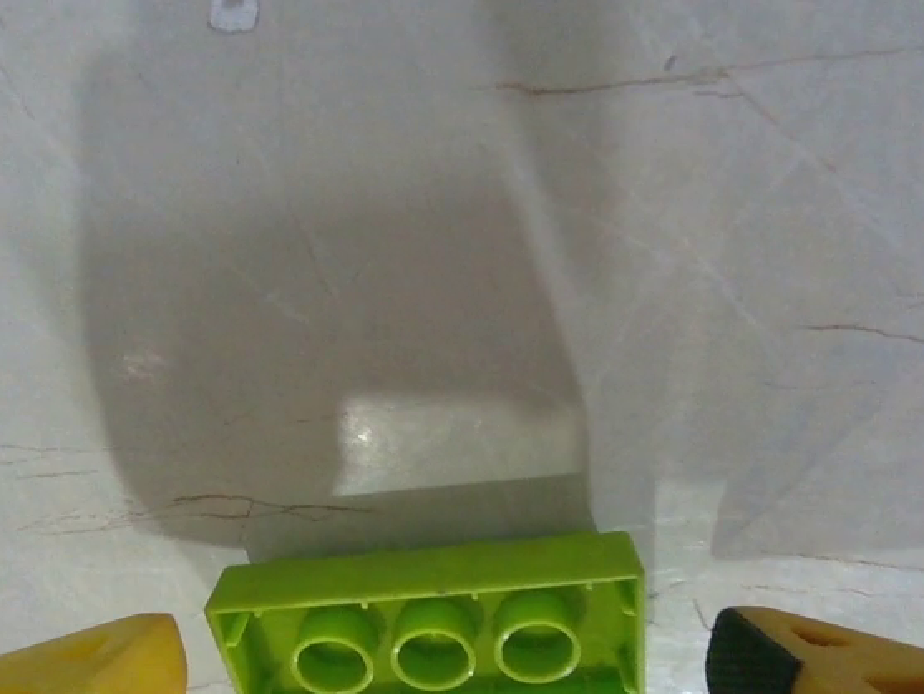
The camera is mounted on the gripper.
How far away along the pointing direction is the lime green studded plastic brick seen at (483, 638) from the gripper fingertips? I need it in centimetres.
Around 0.8 centimetres
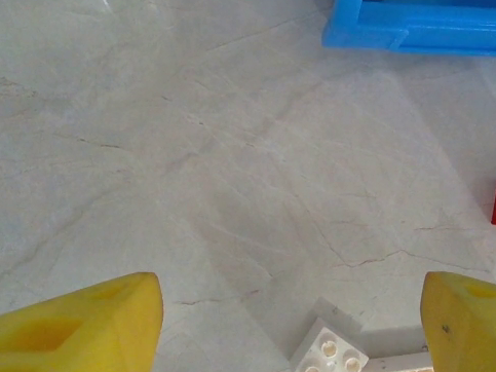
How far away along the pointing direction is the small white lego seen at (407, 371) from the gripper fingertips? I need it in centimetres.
Around 7.5 centimetres
